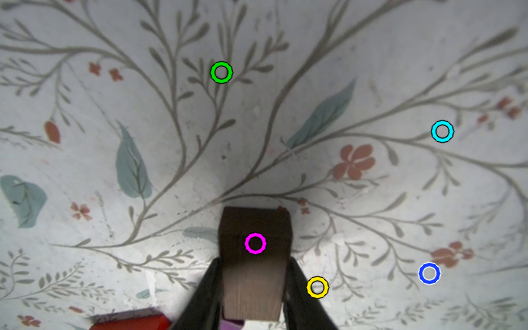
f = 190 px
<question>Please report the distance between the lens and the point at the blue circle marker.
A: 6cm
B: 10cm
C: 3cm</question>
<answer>B</answer>
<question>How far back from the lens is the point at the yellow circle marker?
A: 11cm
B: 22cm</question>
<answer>A</answer>
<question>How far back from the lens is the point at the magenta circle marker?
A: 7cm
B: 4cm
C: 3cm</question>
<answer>A</answer>
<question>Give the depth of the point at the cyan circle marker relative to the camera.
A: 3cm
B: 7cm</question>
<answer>B</answer>
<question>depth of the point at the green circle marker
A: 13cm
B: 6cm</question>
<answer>B</answer>
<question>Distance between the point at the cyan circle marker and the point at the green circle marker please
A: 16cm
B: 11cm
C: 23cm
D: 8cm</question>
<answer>D</answer>
